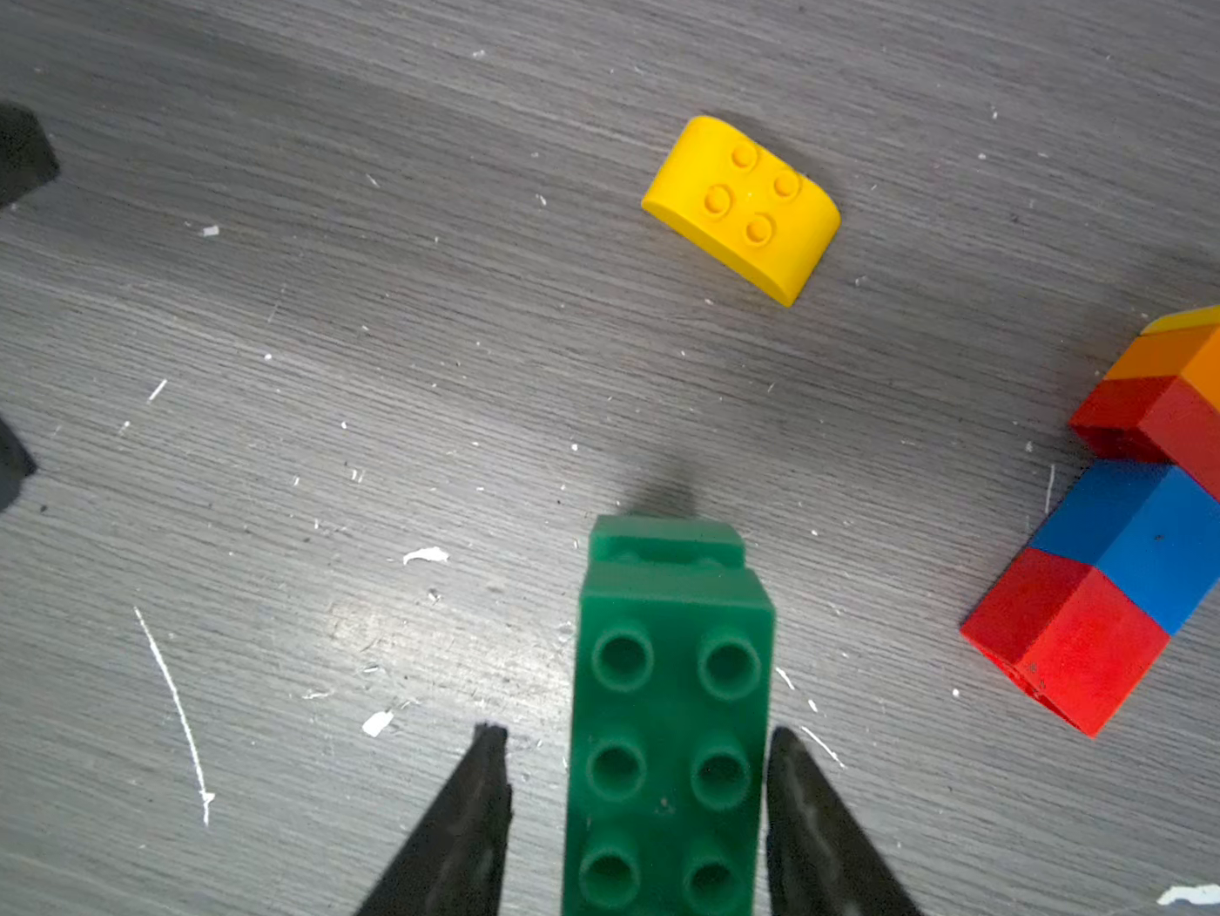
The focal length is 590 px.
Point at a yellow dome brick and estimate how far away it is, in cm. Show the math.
Position in the image: (740, 206)
Opposite edges: (669, 154), (820, 258)
Span in the image = sqrt((820 - 669)^2 + (258 - 154)^2) = 183 px
Actual span ≈ 5.8 cm
Distance from the camera = focal length * actual span / span in the image = 590 * 5.8 / 183 = 18.7 cm
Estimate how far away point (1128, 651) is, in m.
0.173
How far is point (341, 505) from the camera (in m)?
0.211
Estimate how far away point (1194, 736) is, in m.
0.207
